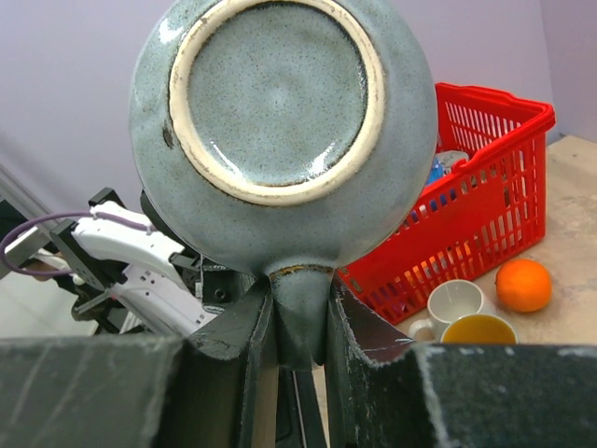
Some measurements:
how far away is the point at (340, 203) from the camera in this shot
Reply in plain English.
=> Relative to the camera, the point at (340, 203) sits at a depth of 9.1 centimetres.
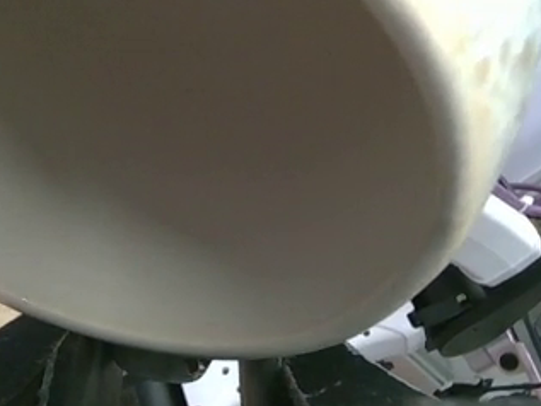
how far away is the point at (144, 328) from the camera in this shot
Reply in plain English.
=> Relative to the camera, the point at (144, 328) sits at a depth of 9.3 centimetres.
